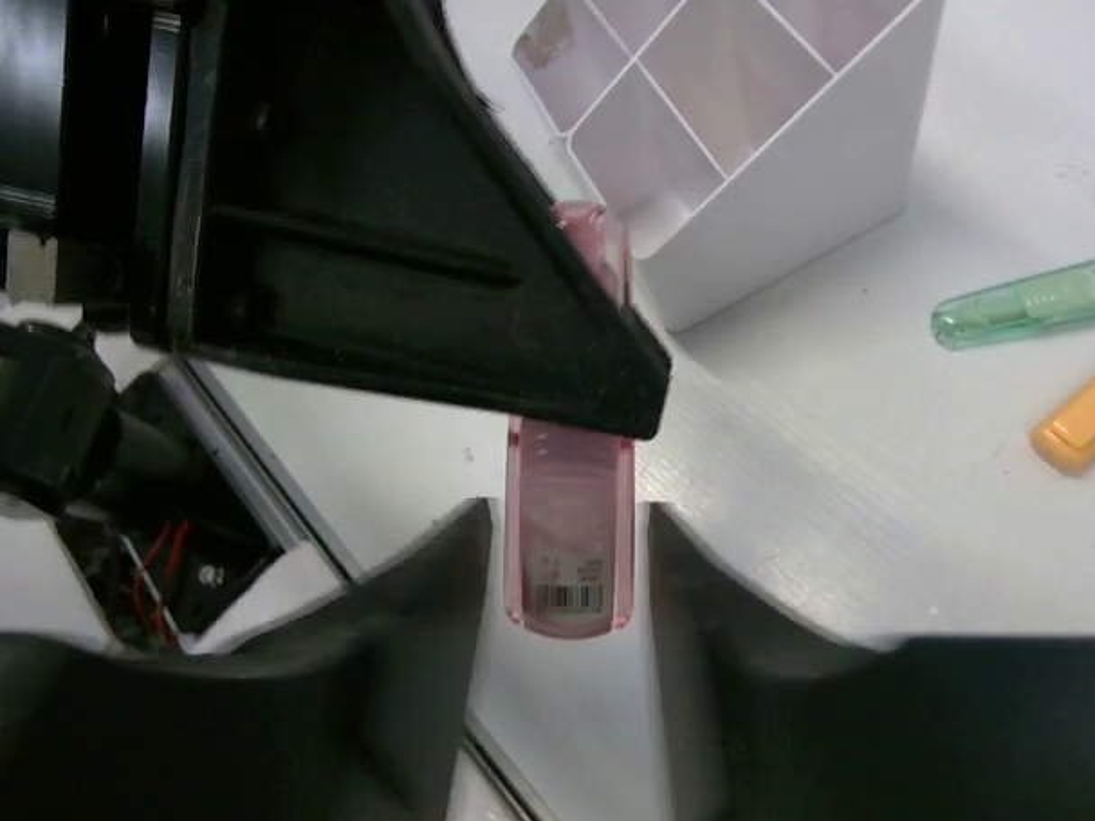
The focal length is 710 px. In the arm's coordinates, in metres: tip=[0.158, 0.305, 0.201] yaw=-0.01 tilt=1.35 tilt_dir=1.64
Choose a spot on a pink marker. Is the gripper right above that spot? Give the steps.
Pink marker: at (567, 477)
Going straight down, the gripper lands at: (565, 518)
Gap right in the image ≈ 0.006 m
Gap up in the image ≈ 0.003 m
Image right, in the arm's axes = (cos(yaw), sin(yaw)) = (cos(-0.01), sin(-0.01)) = (1.000, -0.010)
Image up, in the arm's axes = (-sin(yaw), cos(yaw)) = (0.010, 1.000)
Move = gap right × image right + gap up × image up = 0.006 × (1.000, -0.010) + 0.003 × (0.010, 1.000) = (0.006, 0.003) m
New position = tip + move = (0.158, 0.305) + (0.006, 0.003) = (0.164, 0.308) m
Length of the move = √(0.006² + 0.003²) = 0.007 m
Lined up (within 0.02 m)? 0.007 < 0.02, so yes
